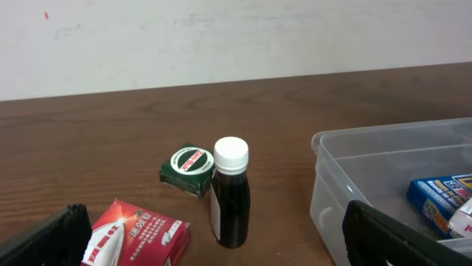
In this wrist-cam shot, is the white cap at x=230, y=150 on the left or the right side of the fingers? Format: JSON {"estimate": "right"}
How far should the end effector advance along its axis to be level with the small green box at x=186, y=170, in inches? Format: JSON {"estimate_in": 8.0}
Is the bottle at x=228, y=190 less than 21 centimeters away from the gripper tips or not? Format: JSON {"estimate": true}
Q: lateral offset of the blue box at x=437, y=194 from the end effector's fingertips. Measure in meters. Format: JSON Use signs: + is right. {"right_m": 0.235}
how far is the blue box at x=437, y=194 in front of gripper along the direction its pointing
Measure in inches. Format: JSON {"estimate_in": 5.6}
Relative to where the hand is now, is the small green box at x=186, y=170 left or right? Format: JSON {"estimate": "left"}
